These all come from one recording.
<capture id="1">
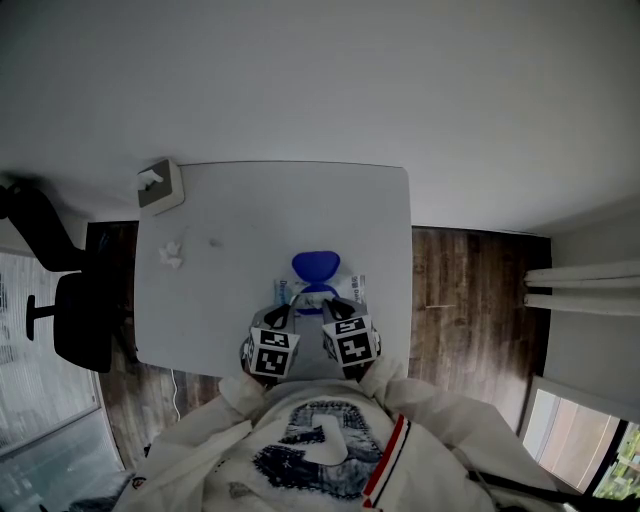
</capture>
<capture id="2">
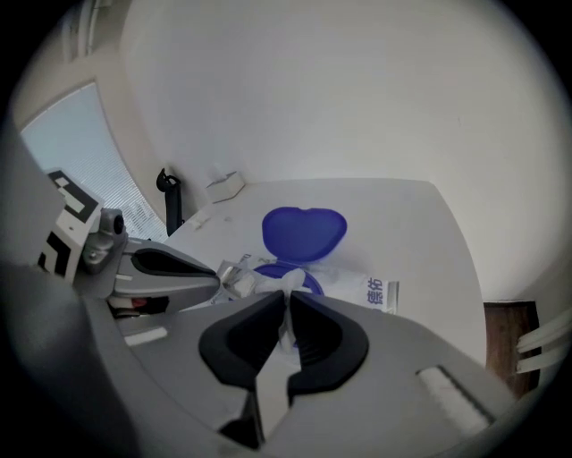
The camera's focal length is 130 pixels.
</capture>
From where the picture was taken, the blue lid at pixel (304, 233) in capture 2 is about 166 millimeters away.
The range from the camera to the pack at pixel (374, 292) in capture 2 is 113 millimeters.
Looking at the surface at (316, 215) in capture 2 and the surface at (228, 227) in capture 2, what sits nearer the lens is the surface at (316, 215) in capture 2.
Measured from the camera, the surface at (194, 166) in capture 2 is 652 millimeters away.
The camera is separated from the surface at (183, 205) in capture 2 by 1136 millimeters.
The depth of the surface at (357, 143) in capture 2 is 286 millimeters.
